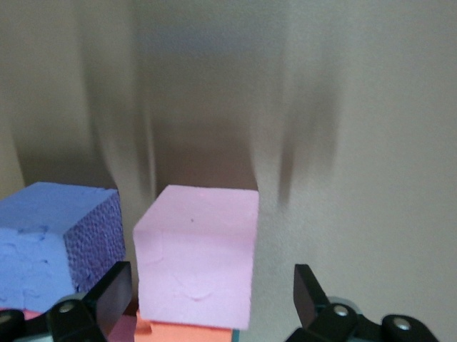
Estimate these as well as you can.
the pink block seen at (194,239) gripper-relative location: left by 0.3 inches, up by 1.3 inches and back by 1.1 inches
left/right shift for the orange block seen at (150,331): left by 1.4 inches
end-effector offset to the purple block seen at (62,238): left by 3.0 inches, up by 1.2 inches and back by 0.7 inches
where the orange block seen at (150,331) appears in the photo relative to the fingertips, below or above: below
